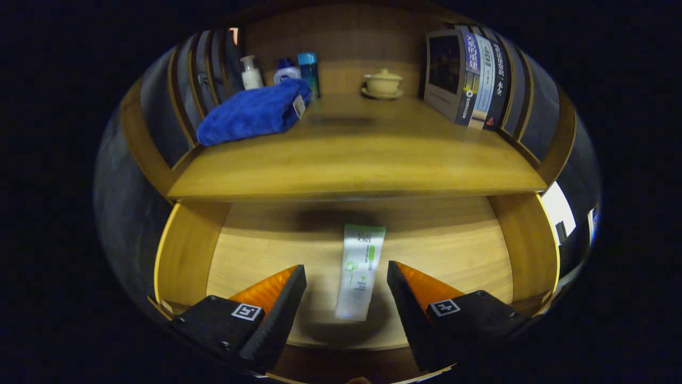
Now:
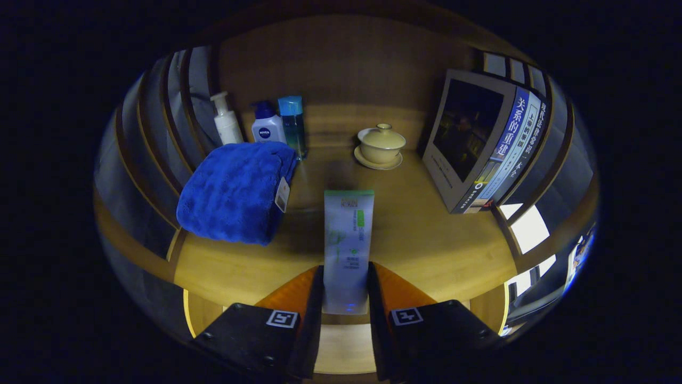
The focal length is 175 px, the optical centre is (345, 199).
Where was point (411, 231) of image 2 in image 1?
[420, 127]
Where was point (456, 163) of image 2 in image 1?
[447, 85]
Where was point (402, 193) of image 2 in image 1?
[407, 112]
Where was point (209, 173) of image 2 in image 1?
[234, 101]
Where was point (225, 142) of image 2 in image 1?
[248, 88]
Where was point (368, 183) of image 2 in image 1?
[377, 109]
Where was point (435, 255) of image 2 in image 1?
[449, 142]
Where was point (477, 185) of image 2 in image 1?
[468, 93]
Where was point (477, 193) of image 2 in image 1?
[472, 102]
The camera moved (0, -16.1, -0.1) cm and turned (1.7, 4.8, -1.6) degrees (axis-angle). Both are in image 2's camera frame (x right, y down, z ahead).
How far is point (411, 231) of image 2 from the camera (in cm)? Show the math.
In image 1: (420, 127)
Lens distortion: too large to triangulate
Estimated depth ~ 22.8 cm
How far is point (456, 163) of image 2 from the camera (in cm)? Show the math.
In image 1: (447, 85)
Lens distortion: too large to triangulate
Estimated depth ~ 23.0 cm
